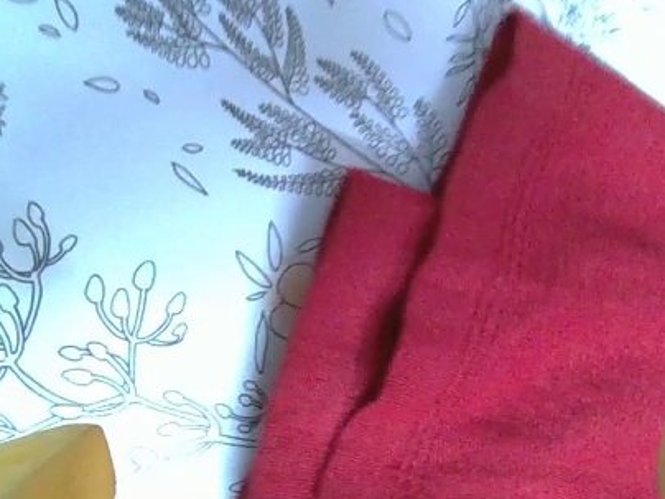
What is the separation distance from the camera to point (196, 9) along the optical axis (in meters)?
0.13

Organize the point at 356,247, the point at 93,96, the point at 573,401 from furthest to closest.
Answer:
the point at 573,401 → the point at 356,247 → the point at 93,96

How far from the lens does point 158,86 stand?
126 millimetres

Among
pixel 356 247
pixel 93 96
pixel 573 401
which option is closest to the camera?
pixel 93 96

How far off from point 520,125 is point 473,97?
0.55 inches

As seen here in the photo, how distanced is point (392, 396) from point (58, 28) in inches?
4.09

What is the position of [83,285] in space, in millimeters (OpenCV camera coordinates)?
(-48, 7, 128)

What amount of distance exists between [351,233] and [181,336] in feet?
0.14

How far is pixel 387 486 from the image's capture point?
153mm

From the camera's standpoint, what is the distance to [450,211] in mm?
149

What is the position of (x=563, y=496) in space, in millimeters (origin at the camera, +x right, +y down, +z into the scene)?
(62, 66, 172)

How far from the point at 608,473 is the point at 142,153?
5.81 inches

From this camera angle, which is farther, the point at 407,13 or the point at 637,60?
the point at 637,60

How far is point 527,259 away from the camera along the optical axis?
0.511ft

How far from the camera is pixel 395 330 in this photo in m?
0.15

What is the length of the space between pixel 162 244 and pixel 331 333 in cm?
4.1

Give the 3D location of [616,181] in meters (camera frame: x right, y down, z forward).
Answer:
(0.074, -0.017, 0.161)

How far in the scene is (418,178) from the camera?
14.7cm

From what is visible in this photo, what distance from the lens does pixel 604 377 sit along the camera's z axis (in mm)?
169

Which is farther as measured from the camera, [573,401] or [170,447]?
[573,401]

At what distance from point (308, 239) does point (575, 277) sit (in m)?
0.07

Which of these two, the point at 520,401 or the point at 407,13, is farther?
the point at 520,401

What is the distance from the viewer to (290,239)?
0.14m
